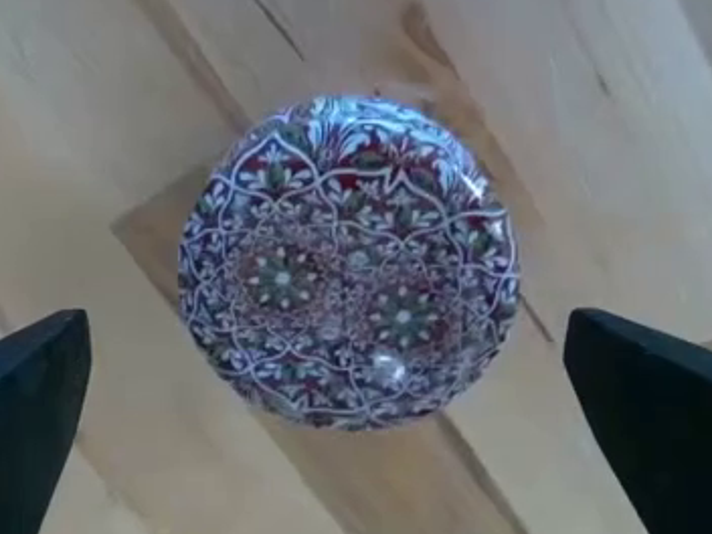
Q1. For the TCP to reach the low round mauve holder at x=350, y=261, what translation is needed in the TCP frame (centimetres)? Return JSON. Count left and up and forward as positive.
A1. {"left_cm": -0.2, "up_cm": 1.0, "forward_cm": 0.6}

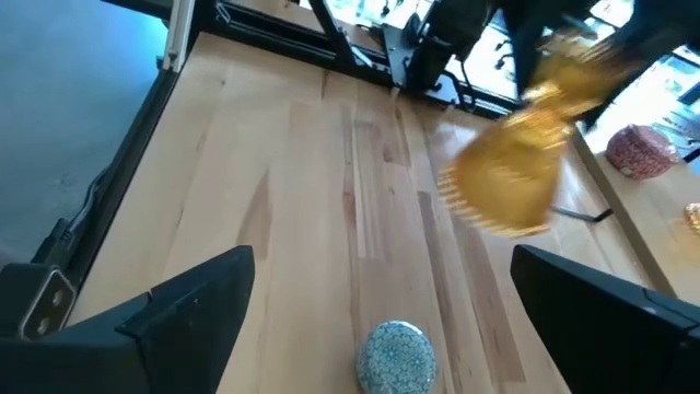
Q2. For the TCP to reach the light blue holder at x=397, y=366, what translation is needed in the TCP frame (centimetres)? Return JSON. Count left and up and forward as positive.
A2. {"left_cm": -2.1, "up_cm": -16.5, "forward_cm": 11.7}

